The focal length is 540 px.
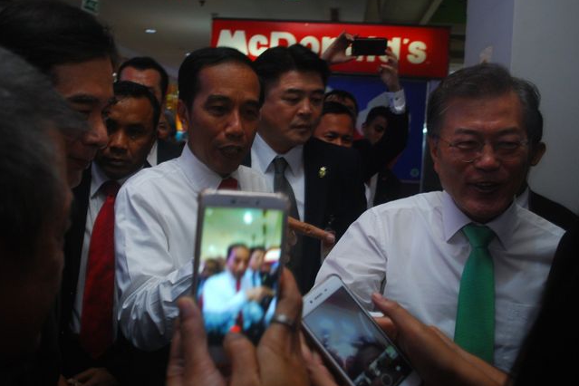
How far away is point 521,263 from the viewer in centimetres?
150

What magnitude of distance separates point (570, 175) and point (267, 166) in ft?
4.14

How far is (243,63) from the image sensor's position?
1828 mm

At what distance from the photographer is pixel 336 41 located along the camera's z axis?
8.99 ft

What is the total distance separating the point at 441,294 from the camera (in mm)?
1468

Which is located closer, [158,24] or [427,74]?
[427,74]

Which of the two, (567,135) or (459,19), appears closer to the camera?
(567,135)

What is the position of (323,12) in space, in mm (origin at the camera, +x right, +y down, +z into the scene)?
(499, -2688, 8050)

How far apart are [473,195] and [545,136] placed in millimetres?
931

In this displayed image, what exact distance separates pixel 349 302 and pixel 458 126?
2.29ft

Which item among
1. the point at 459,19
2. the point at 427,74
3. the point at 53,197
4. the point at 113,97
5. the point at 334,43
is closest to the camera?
the point at 53,197

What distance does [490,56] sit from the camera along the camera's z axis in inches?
96.7

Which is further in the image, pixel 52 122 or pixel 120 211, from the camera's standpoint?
pixel 120 211

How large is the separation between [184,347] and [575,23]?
2.13 meters

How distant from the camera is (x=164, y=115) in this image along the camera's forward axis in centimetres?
357

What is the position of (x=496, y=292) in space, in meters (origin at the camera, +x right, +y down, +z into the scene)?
(0.56, 0.27, 1.45)

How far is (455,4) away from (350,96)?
170 inches

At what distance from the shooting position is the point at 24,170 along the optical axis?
68 centimetres

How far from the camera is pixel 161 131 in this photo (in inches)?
127

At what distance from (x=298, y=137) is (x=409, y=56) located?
2320 millimetres

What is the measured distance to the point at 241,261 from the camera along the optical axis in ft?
2.69

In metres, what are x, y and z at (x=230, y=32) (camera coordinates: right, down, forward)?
(-0.46, -1.26, 4.26)

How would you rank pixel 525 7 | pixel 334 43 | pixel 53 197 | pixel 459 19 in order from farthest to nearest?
1. pixel 459 19
2. pixel 334 43
3. pixel 525 7
4. pixel 53 197
